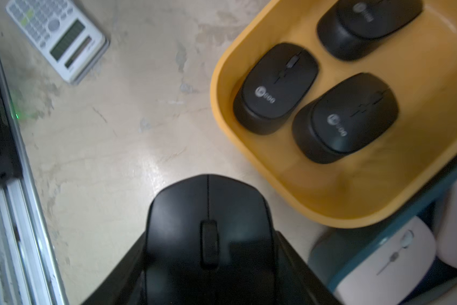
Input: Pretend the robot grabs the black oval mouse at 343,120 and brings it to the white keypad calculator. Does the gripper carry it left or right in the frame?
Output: Left
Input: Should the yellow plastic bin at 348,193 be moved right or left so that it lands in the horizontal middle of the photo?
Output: Left
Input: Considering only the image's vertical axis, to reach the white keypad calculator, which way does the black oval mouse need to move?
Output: Up
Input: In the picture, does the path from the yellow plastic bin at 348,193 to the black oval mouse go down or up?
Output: Up
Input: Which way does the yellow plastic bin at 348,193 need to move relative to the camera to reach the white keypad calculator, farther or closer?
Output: Farther
